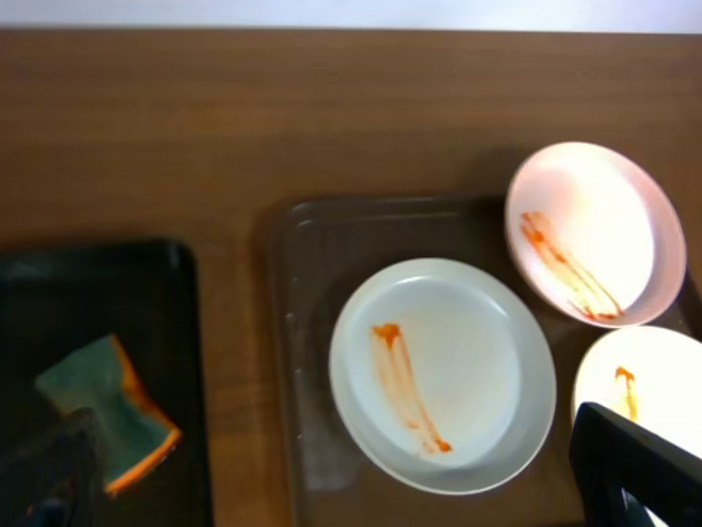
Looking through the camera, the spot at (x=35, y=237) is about 38.8 centimetres away.
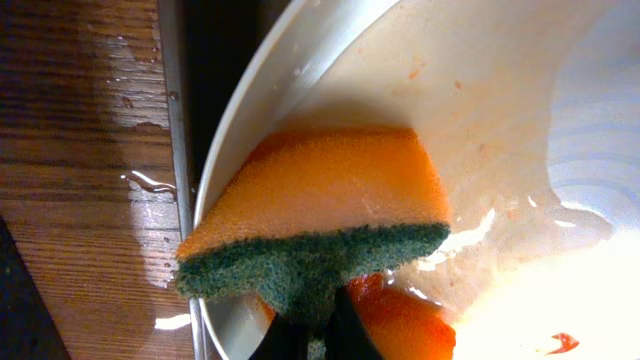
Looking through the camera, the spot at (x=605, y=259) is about 9.6 centimetres away.
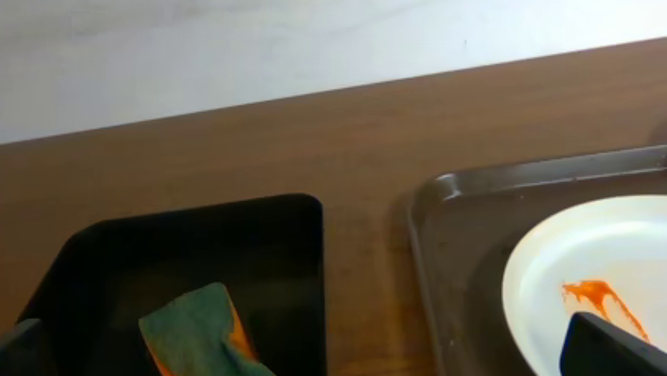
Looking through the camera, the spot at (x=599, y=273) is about 31.7 centimetres away.
